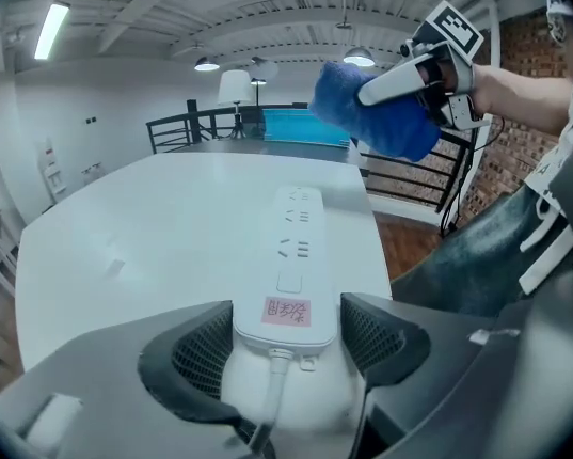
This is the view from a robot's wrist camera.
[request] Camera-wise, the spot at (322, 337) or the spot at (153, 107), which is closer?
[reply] The spot at (322, 337).
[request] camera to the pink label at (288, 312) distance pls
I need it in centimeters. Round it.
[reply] ~9 centimeters.
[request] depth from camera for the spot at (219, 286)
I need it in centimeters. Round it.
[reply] ~12 centimeters.
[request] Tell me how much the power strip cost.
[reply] Can't tell from the photo.
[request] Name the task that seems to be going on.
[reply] Handling a power strip, perhaps to wipe it.
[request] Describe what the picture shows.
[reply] A gripper's jaws are around a white power strip with a pink label over a white table, while another gripper on the right holds something blue and fluffy in a room with a brick wall and hanging lamps.
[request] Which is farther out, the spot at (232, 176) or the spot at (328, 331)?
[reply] The spot at (232, 176).
